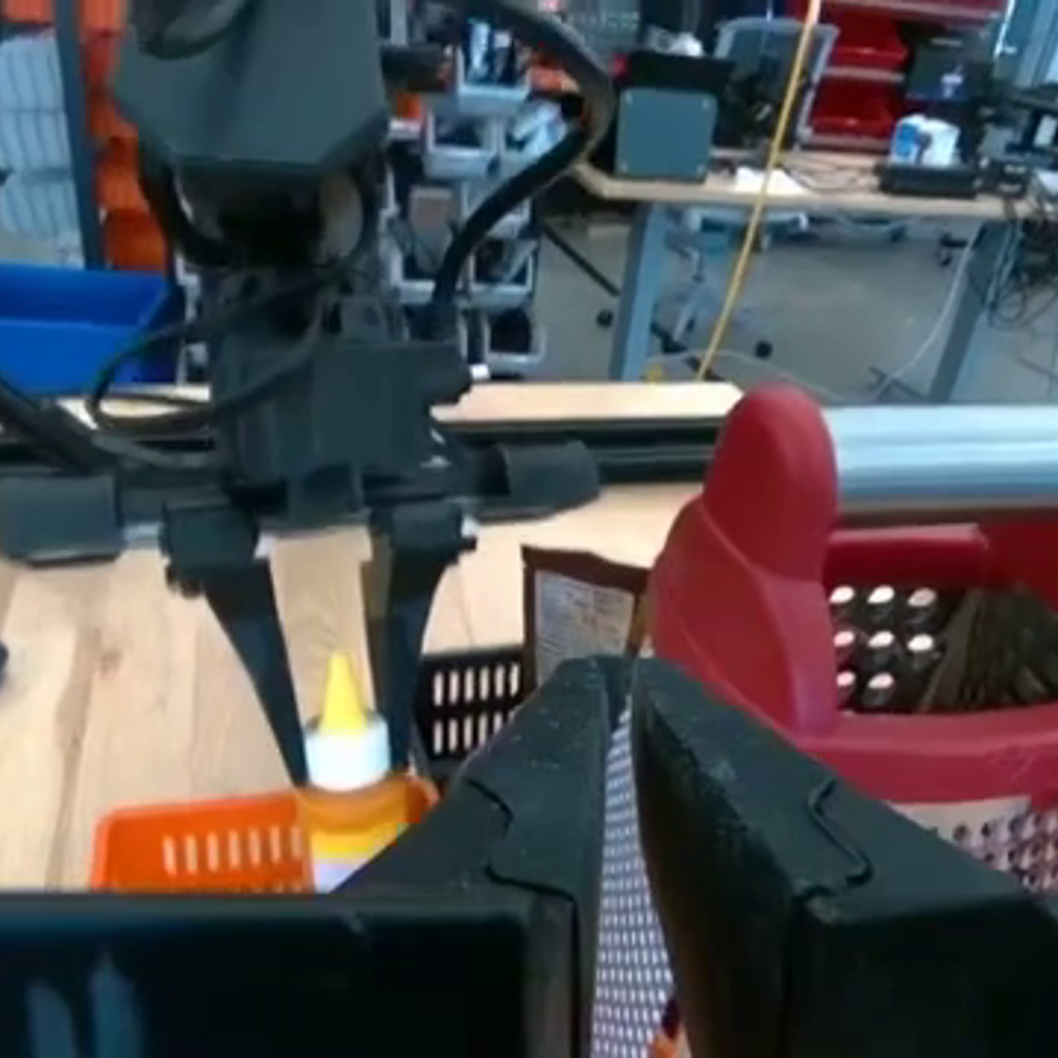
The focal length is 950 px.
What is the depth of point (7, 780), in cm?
39.4
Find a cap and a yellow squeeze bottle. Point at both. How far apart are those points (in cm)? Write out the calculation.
Cap: at (348, 739), depth ≈ 29.2 cm
Yellow squeeze bottle: at (354, 803), depth ≈ 29.2 cm
Offset in the image plane ≈ 2.0 cm
Depth offset = 29.2 - 29.2 = 0.0 cm
Straight-line distance = √(offset in the image plane² + depth offset²) = √(2.0² + 0.0²) = 2.0 cm
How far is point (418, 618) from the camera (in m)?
0.306
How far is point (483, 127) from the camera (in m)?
2.030
